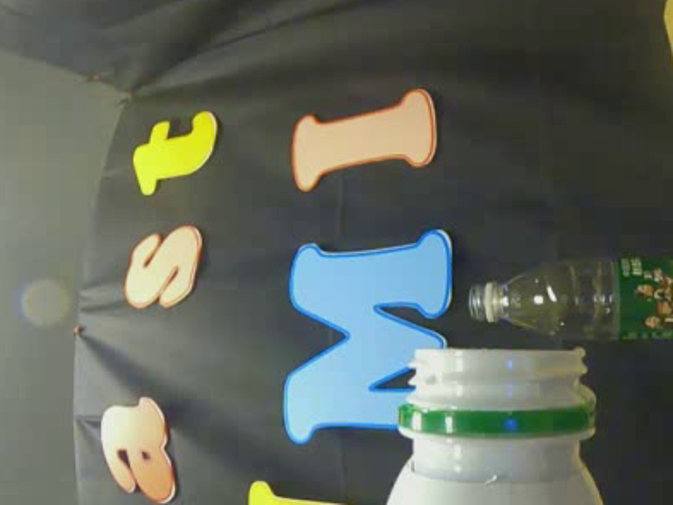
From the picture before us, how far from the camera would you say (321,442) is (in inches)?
34.33

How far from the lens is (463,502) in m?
0.085

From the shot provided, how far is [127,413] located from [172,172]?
0.599 m

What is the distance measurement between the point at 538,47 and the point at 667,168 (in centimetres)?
33.0

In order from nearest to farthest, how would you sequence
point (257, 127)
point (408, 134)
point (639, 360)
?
point (639, 360) → point (408, 134) → point (257, 127)

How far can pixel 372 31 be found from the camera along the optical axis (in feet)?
3.184

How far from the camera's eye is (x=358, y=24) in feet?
3.199

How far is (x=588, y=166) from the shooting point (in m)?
0.780

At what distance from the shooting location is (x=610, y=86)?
789 millimetres

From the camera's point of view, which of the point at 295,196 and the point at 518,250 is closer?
the point at 518,250

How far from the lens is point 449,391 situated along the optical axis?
9.4cm

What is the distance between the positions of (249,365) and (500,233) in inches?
20.01

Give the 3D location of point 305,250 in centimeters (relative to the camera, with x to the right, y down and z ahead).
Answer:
(-5.5, -0.5, 98.9)

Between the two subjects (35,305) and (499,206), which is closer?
(499,206)

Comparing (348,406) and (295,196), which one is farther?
(295,196)

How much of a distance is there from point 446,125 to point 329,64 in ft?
0.972

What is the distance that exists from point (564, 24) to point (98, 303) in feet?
3.849

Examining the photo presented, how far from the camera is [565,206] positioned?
2.559ft

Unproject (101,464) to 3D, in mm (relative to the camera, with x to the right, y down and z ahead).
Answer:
(-583, 510, 1156)

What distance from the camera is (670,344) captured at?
645mm

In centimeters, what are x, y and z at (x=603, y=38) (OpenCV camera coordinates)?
(39.9, -43.7, 80.7)

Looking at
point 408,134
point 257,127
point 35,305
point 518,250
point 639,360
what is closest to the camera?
point 639,360

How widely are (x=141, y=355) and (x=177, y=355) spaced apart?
120 mm
